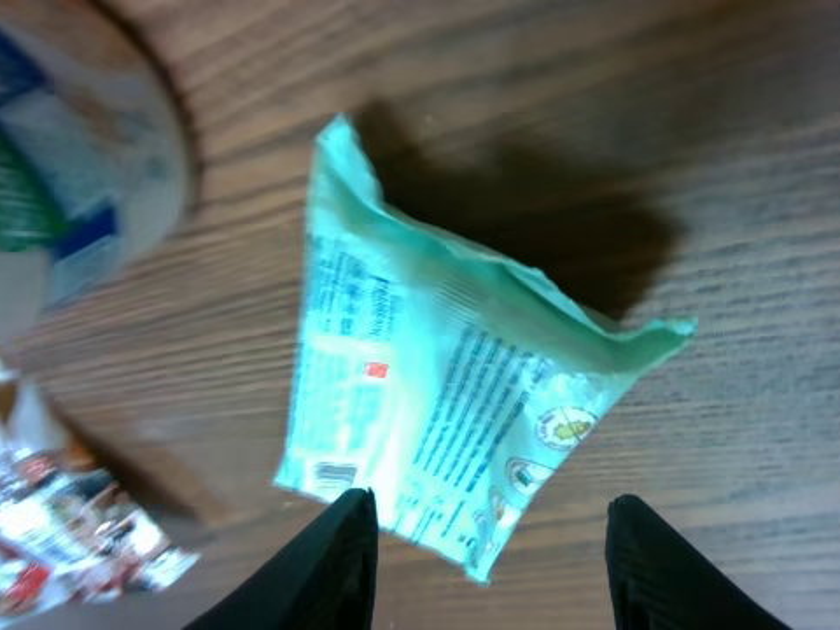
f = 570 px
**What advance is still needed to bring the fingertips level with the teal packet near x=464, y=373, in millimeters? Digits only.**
29

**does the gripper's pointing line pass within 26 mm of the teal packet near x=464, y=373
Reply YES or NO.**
YES

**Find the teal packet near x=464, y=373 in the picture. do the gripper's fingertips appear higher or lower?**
lower

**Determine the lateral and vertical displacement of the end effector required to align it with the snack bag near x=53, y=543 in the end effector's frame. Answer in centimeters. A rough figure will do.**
18 to the left, 11 down

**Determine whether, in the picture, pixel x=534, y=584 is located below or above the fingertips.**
below

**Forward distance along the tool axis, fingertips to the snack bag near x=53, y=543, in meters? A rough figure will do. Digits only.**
0.09

